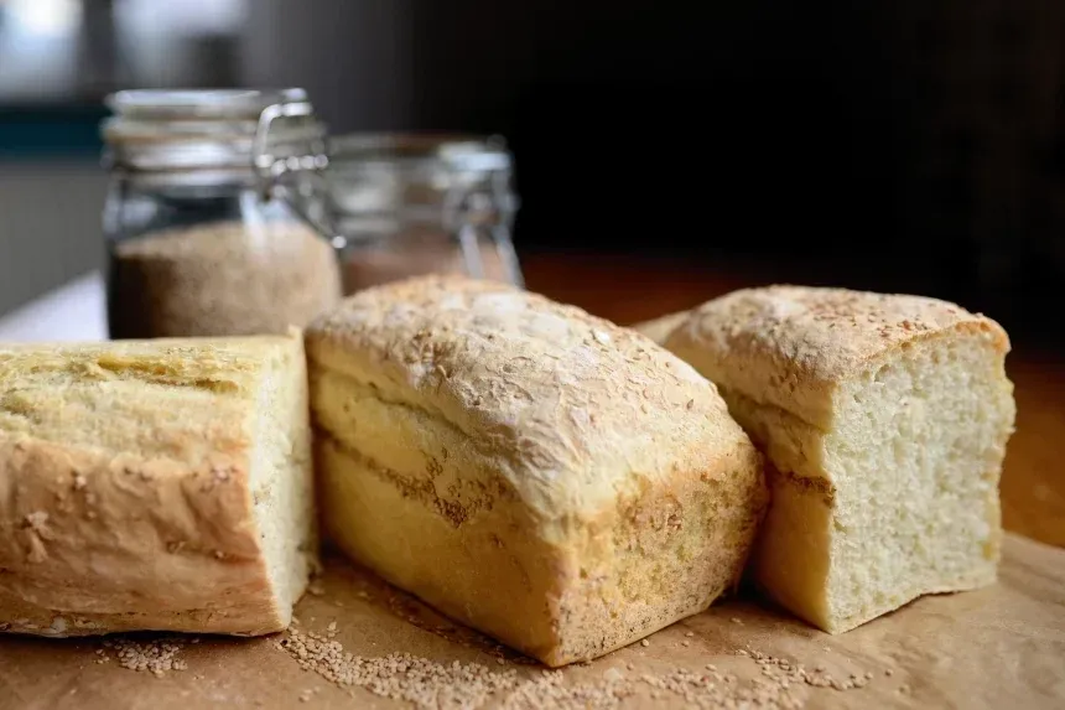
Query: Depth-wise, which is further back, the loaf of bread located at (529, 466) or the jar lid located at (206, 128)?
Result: jar lid
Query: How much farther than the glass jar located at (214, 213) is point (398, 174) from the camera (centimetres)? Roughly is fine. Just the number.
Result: 11
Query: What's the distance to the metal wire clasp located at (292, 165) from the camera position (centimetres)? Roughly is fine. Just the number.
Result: 75
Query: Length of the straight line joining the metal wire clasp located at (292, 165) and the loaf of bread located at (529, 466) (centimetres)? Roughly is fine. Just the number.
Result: 25
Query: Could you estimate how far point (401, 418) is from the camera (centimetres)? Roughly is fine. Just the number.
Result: 62
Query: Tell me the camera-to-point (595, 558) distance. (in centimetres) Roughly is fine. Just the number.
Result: 57
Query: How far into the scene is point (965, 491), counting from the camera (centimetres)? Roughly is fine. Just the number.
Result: 63
